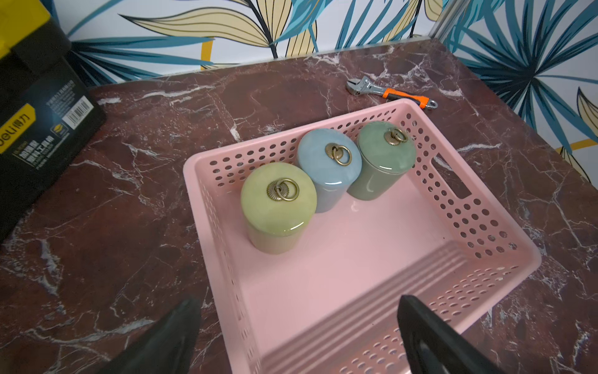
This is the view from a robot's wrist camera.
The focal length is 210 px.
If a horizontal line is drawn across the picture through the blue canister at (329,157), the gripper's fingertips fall below it.
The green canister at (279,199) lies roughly 12 centimetres from the fingertips.
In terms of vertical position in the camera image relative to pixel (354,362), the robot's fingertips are further up.
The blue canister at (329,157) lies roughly 17 centimetres from the fingertips.
